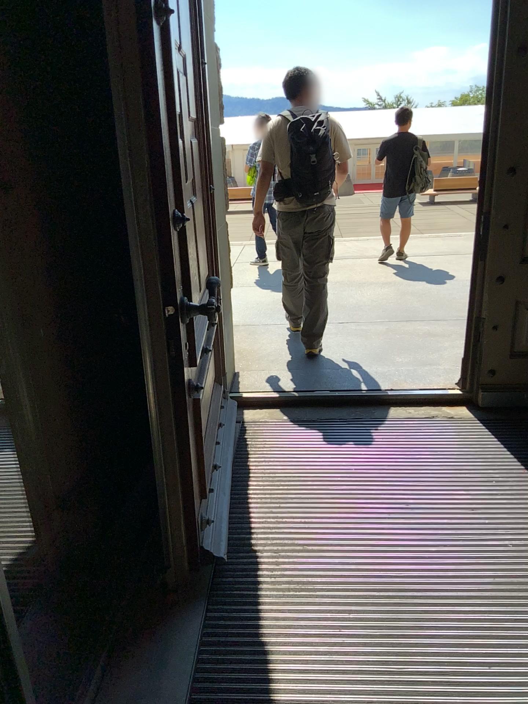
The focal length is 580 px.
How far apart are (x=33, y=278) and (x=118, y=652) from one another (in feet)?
3.92

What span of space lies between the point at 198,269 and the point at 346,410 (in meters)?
1.59

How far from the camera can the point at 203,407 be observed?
1.98 meters

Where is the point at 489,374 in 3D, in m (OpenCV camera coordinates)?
(1.23, 0.16, 3.18)

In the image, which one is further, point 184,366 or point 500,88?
point 500,88

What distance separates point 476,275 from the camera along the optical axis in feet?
9.91

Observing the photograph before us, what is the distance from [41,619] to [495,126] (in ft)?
9.02

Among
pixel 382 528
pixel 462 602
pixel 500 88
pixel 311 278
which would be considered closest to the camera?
pixel 462 602

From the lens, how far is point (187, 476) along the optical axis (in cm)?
186

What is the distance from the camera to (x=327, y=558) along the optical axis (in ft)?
6.78

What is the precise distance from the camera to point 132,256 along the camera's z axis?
61.5 inches

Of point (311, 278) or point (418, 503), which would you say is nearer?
point (418, 503)

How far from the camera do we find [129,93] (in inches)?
56.5

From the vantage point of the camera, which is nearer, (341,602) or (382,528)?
(341,602)

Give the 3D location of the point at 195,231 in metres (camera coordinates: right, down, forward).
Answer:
(-0.20, -0.34, 1.75)

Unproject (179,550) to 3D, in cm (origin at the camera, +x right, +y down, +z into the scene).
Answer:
(-27, 66, 188)

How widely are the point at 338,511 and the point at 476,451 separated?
0.82 meters

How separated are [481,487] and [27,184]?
6.86ft

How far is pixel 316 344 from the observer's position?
3938 mm

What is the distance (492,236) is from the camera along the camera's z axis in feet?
9.53

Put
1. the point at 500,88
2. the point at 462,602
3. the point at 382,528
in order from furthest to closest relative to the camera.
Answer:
the point at 500,88, the point at 382,528, the point at 462,602

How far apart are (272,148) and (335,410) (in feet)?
5.64

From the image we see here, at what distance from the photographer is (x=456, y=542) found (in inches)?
83.7
